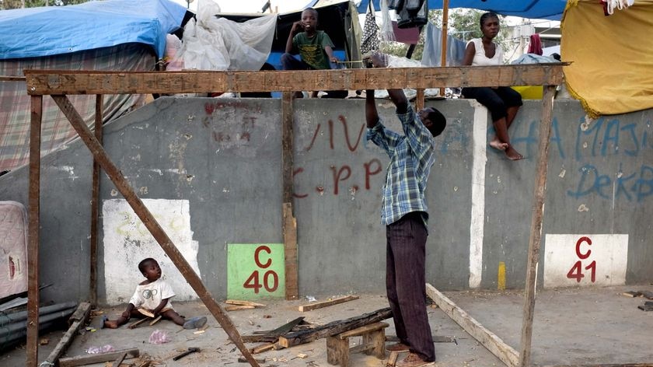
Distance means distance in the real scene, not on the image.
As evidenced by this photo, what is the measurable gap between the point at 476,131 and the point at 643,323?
237cm

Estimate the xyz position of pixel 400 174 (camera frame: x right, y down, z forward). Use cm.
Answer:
(52, -6, 457)

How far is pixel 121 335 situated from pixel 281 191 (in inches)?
79.5

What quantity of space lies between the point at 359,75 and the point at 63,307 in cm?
363

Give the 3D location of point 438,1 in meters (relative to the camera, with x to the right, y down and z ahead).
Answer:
(1.55, -2.52, 9.07)

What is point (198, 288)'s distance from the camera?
13.1 feet

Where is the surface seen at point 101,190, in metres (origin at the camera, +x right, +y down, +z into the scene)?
(-2.17, 0.07, 6.33)

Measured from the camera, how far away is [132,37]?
7.37 meters

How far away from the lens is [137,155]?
638cm

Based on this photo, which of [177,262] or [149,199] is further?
[149,199]

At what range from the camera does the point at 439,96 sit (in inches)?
276

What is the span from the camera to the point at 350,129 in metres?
6.59

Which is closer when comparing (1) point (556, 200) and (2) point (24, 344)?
(2) point (24, 344)

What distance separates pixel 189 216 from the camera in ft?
21.2

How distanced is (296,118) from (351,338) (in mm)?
2278

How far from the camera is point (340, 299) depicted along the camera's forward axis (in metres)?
6.46

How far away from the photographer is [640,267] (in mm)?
7066

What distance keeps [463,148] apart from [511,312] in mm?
1706

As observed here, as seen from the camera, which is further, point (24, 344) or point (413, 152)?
point (24, 344)

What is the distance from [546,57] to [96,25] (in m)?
5.36

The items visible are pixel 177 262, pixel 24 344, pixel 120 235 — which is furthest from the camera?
pixel 120 235

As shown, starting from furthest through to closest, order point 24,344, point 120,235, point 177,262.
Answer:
point 120,235 → point 24,344 → point 177,262

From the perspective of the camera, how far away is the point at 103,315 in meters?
6.18
